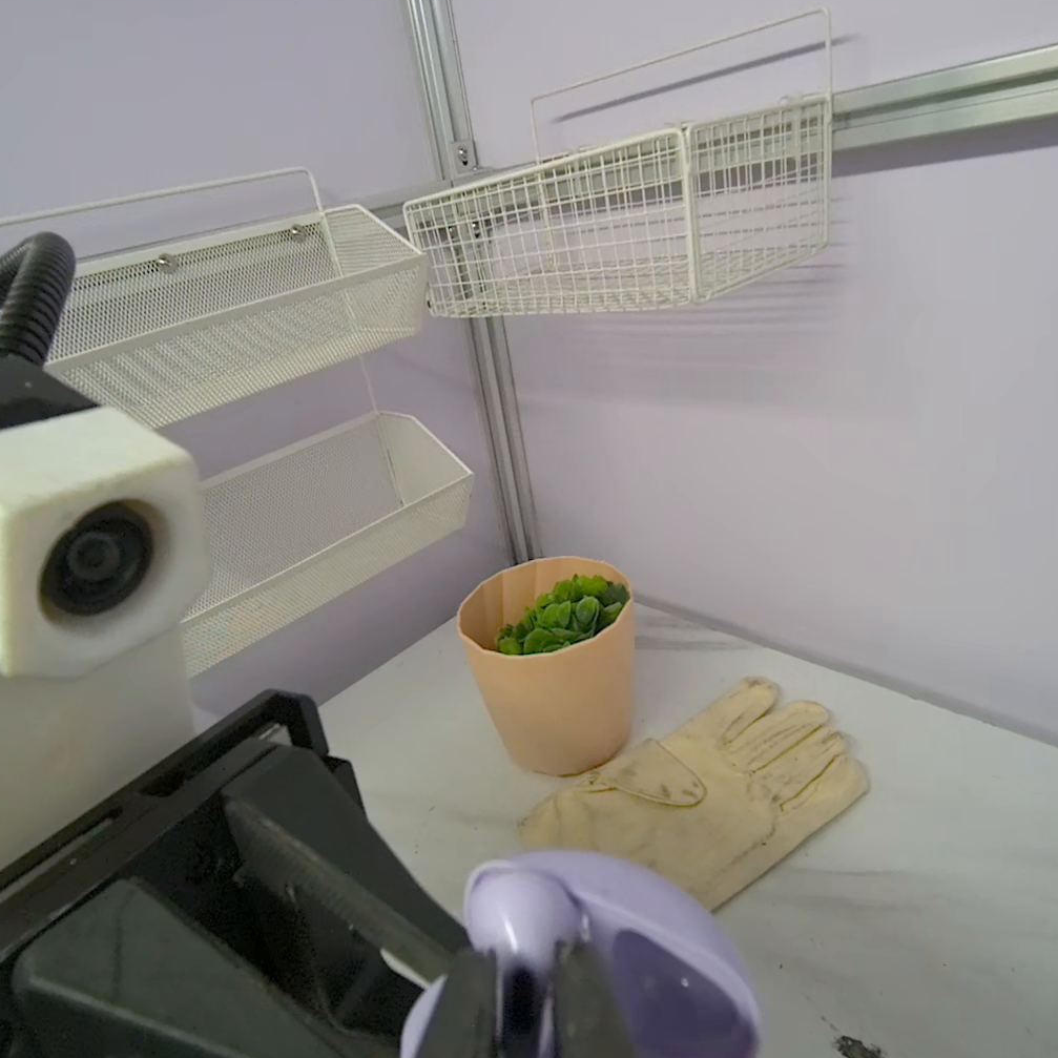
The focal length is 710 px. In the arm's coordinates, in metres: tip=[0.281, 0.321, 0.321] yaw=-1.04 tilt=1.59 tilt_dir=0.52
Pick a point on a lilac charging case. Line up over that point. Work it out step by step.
Lilac charging case: pixel (540, 897)
Where the gripper would land: (509, 980)
Gap right in the image ≈ 0.005 m
Gap up in the image ≈ 0.008 m
Image right, in the arm's axes = (cos(yaw), sin(yaw)) = (cos(-1.04), sin(-1.04)) = (0.506, -0.862)
Image up, in the arm's axes = (-sin(yaw), cos(yaw)) = (0.862, 0.506)
Move = gap right · image right + gap up · image up = 0.005 · (0.506, -0.862) + 0.008 · (0.862, 0.506) = (0.009, 0.000) m
Goal = tip + move = (0.281, 0.321) + (0.009, 0.000) = (0.290, 0.321) m
Distance to move = √(0.009² + 0.000²) = 0.009 m
Already lined up (within 0.02 m)? 0.009 < 0.02, so yes
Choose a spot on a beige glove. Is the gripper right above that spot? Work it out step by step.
Beige glove: pixel (708, 801)
Where the gripper would land: (509, 980)
Gap right in the image ≈ 0.092 m
Gap up in the image ≈ 0.324 m
Image right, in the arm's axes = (cos(yaw), sin(yaw)) = (cos(-1.04), sin(-1.04)) = (0.506, -0.862)
Image up, in the arm's axes = (-sin(yaw), cos(yaw)) = (0.862, 0.506)
Move = gap right · image right + gap up · image up = 0.092 · (0.506, -0.862) + 0.324 · (0.862, 0.506) = (0.326, 0.085) m
Goal = tip + move = (0.281, 0.321) + (0.326, 0.085) = (0.607, 0.406) m
Distance to move = √(0.326² + 0.085²) = 0.337 m
Lined up (within 0.02 m)? 0.337 ≥ 0.02, so no
